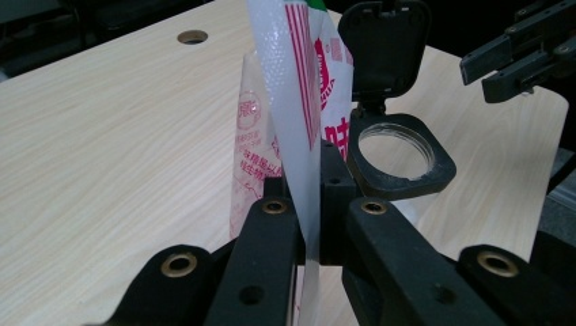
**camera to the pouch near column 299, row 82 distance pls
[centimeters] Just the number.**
7.1

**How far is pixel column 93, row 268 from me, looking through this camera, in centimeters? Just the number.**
23.4

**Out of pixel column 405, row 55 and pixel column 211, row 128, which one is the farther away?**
pixel column 211, row 128

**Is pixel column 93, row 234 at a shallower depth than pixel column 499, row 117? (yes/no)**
yes

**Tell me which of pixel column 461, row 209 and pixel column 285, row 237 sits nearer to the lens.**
pixel column 285, row 237

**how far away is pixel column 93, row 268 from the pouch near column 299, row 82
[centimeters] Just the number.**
25.0

